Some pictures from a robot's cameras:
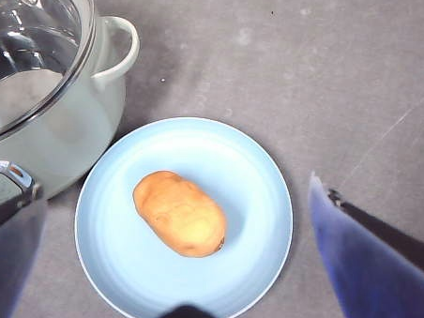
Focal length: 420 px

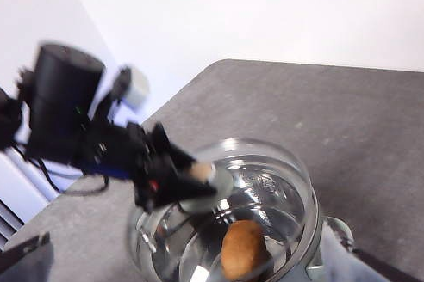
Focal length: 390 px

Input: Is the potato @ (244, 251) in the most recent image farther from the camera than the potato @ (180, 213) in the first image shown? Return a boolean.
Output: True
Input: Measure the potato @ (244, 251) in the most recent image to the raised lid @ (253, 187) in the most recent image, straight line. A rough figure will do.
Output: 0.11 metres.
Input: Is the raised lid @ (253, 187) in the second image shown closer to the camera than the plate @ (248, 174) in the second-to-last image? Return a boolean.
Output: False
